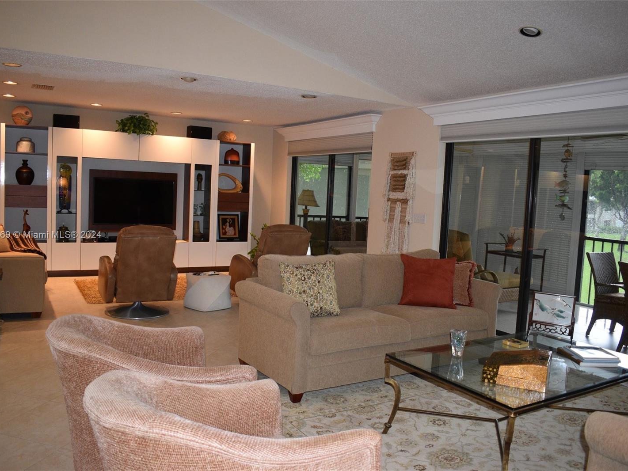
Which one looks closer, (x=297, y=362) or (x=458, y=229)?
(x=297, y=362)

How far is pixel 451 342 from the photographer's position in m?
3.21

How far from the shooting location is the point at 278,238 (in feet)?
19.3

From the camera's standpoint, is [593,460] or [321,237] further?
[321,237]

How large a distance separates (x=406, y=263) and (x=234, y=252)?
467 centimetres

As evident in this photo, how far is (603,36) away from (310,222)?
18.0 feet

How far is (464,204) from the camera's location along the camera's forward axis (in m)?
5.87

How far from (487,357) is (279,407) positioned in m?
1.73

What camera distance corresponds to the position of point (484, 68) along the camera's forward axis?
4.50 meters

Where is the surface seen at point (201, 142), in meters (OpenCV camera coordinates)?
(-1.78, -1.48, 8.29)

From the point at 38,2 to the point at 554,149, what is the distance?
4.66 meters

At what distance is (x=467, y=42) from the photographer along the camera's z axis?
4149mm

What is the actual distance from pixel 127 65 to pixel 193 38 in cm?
63

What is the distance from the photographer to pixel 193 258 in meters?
8.42

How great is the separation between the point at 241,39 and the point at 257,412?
4046 mm

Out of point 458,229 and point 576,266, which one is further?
point 458,229

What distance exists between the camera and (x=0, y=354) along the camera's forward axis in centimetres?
416

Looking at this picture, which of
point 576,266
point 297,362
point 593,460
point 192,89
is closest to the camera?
point 593,460

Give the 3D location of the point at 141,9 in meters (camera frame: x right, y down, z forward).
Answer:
(-1.49, -1.95, 4.52)

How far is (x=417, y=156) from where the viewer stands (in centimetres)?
612

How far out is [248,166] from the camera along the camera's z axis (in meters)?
8.79

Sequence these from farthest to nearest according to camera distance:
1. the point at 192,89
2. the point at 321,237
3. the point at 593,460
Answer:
the point at 321,237, the point at 192,89, the point at 593,460

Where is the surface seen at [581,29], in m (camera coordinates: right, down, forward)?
(1.80, -1.38, 3.52)
